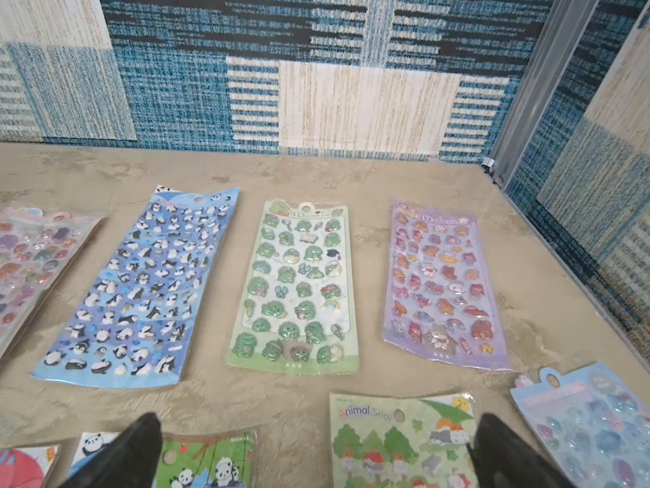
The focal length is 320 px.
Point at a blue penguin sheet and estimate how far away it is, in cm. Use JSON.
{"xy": [146, 286], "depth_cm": 27.5}
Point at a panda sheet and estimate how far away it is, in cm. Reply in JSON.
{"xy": [205, 487], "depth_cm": 17.7}
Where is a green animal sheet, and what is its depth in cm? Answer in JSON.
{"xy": [400, 467], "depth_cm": 19.2}
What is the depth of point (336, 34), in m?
0.412
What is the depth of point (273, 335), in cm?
25.0
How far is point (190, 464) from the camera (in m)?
0.185
